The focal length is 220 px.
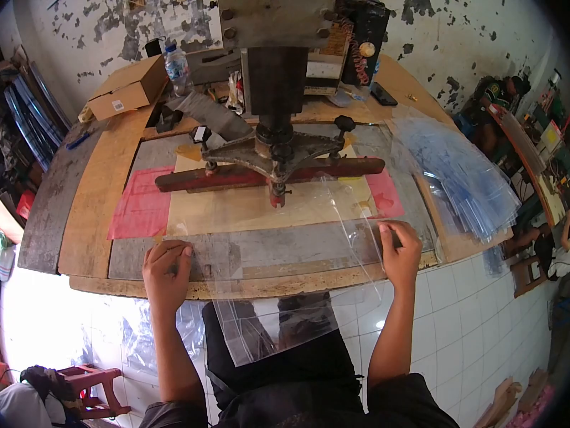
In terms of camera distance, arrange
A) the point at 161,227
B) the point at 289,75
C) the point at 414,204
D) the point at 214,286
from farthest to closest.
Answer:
1. the point at 414,204
2. the point at 161,227
3. the point at 214,286
4. the point at 289,75

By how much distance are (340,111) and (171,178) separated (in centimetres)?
52.4

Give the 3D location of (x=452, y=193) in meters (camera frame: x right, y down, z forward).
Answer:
(0.461, -0.055, 0.470)

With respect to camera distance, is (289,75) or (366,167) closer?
(289,75)

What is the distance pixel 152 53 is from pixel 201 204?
960mm

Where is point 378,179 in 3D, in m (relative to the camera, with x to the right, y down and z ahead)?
(0.229, -0.084, 0.495)

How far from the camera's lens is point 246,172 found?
40.5 centimetres

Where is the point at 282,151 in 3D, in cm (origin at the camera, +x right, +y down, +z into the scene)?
(-0.3, -8.5, 29.0)

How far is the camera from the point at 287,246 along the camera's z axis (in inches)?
15.85

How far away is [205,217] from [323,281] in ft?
0.85

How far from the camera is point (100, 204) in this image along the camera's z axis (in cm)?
41.2

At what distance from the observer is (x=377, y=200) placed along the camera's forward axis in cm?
46.4

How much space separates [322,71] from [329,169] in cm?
27.1

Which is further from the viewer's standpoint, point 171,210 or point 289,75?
point 171,210

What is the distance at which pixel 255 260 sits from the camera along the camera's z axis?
0.39 m

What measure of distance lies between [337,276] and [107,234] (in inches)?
19.90

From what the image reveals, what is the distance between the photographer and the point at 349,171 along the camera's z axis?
1.428 ft

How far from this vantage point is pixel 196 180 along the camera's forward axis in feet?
1.29

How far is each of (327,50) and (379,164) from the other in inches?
11.78

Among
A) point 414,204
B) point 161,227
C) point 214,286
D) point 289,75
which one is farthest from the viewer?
point 414,204

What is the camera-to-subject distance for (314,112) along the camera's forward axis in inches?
23.70

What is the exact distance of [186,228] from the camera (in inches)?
15.87
